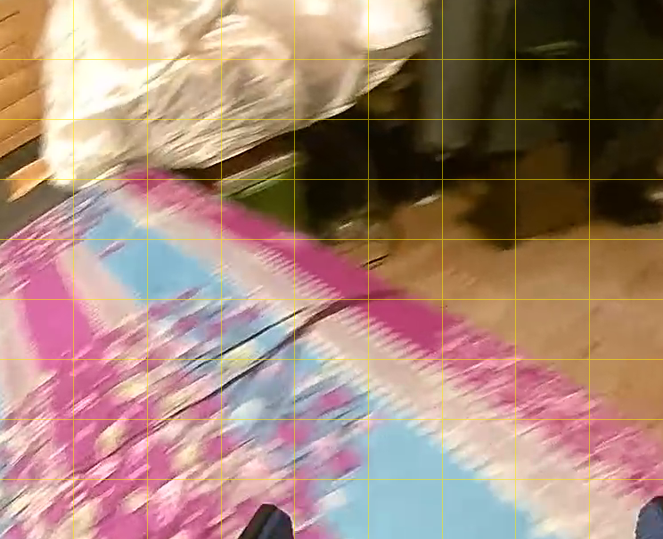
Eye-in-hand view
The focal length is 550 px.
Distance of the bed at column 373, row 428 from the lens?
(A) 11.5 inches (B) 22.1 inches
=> (A)
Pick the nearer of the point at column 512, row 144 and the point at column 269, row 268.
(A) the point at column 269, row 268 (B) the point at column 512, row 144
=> (A)
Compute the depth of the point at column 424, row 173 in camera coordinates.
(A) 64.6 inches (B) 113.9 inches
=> (A)
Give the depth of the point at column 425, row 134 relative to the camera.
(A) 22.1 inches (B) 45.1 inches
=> (B)
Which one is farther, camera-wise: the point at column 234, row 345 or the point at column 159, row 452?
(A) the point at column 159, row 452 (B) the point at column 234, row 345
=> (B)
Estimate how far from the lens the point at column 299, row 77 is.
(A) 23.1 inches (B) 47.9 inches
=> (B)
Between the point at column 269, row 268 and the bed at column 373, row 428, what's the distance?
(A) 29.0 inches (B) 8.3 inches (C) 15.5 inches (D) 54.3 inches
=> (B)
